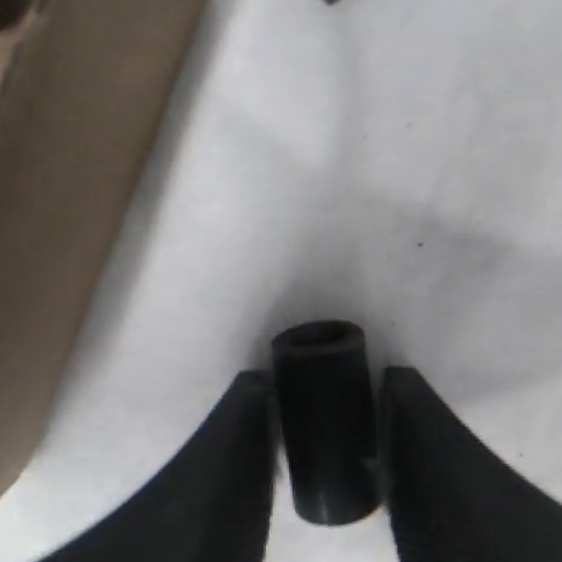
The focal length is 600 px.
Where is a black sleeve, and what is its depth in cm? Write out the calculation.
Location: (319, 430)
Opposite edges: (314, 321), (341, 525)
Span in the image = √((341 - 314)² + (525 - 321)²) = 206 px
True span ≈ 3.7 cm
Depth = focal length · true span / span in the image = 600 · 3.7 / 206 = 10.8 cm
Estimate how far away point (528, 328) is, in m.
0.125
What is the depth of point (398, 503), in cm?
10.2
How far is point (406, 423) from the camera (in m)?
0.093
